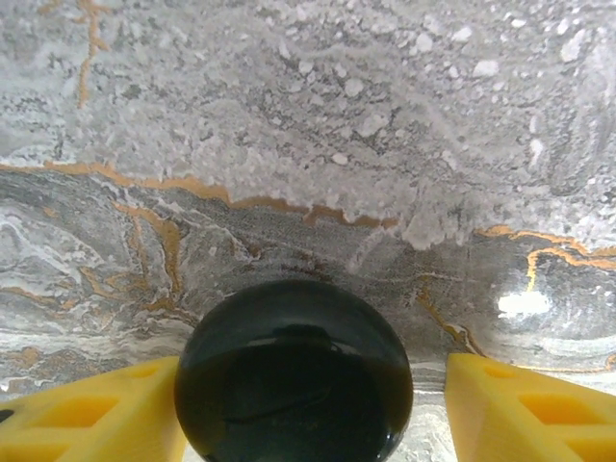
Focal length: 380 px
Q1. How far away does the spot at (164, 74) sit from the point where this was shot?
A1. 2.7 inches

Q2. Estimate the camera's range to the spot at (74, 205).
A2. 3.1 inches

Q3. Quick check: how far is the spot at (73, 328) from the spot at (164, 74)?
A3. 2.5 inches

Q4. From where this photo was taken, how far away is the spot at (247, 74)?
A4. 2.7 inches

Q5. Say the depth of the spot at (213, 54).
A5. 2.7 inches

Q6. How far from the camera would you say the spot at (73, 328) is?
A6. 3.5 inches

Q7. The spot at (586, 184): less than 4.5 inches from camera? Return a boolean.
A7. true

